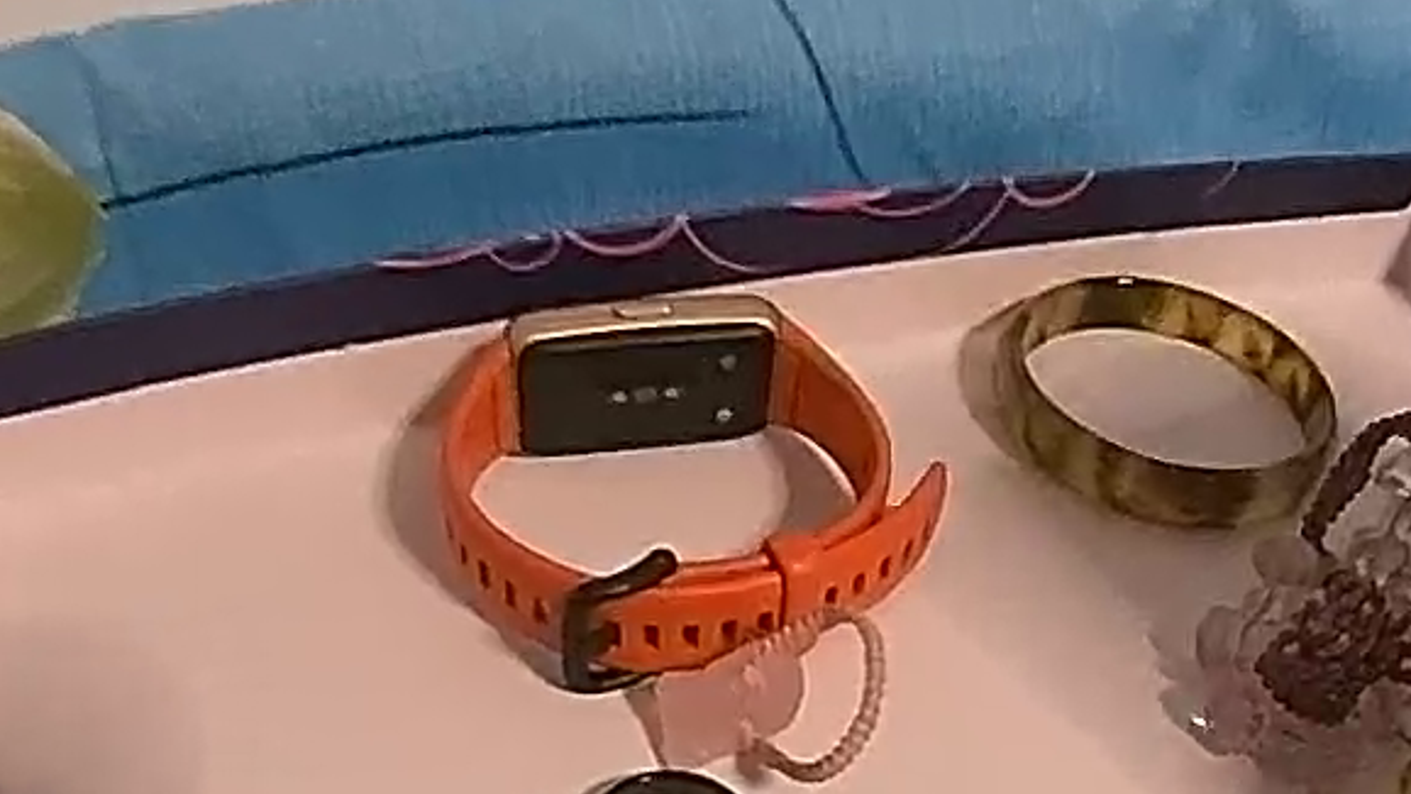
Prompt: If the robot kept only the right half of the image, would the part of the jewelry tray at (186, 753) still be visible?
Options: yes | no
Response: no

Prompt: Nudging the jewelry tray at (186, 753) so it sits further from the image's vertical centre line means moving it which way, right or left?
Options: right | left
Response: left

